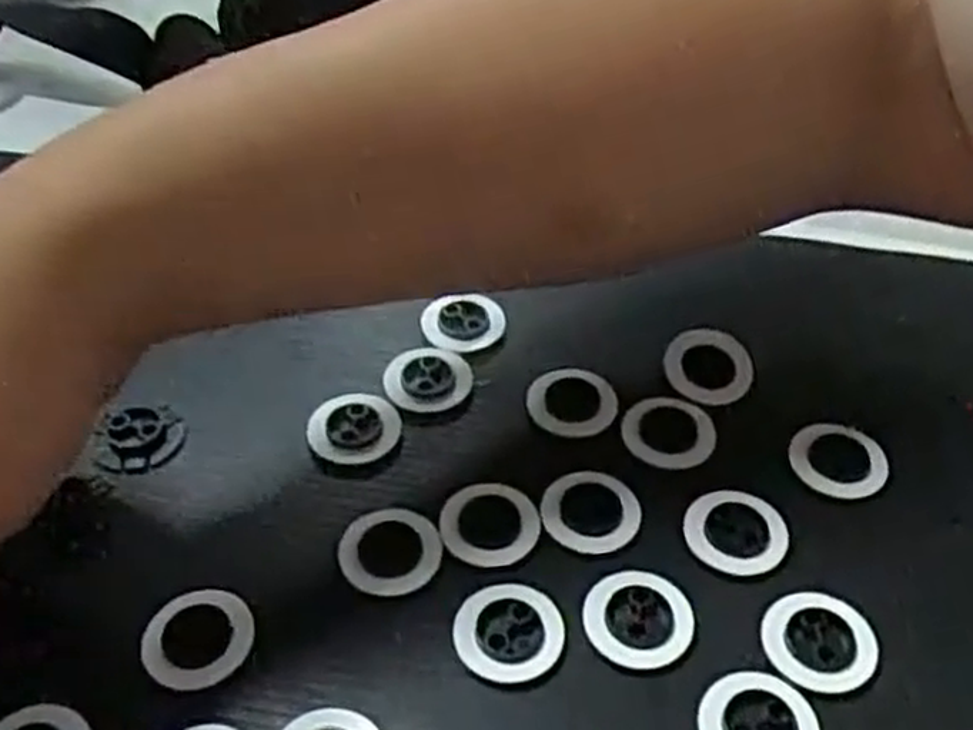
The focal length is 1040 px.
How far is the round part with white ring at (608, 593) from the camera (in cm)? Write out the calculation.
Opposite edges: (582, 620), (694, 620)
Physical size ≈ 2.9 cm
Apparent size = 694 − 582 = 112 px
Distance = focal length × physical size ÷ apparent size = 1040 × 2.9 ÷ 112 = 26.9 cm
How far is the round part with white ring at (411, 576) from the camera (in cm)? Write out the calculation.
Opposite edges: (336, 551), (443, 551)
Physical size ≈ 2.9 cm
Apparent size = 443 − 336 = 107 px
Distance = focal length × physical size ÷ apparent size = 1040 × 2.9 ÷ 107 = 28.2 cm
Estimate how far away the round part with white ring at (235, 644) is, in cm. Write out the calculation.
Opposite edges: (140, 640), (253, 640)
Physical size ≈ 2.9 cm
Apparent size = 253 − 140 = 113 px
Distance = focal length × physical size ÷ apparent size = 1040 × 2.9 ÷ 113 = 26.7 cm
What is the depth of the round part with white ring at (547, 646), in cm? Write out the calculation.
Opposite edges: (452, 633), (564, 633)
Physical size ≈ 2.9 cm
Apparent size = 564 − 452 = 112 px
Distance = focal length × physical size ÷ apparent size = 1040 × 2.9 ÷ 112 = 26.9 cm
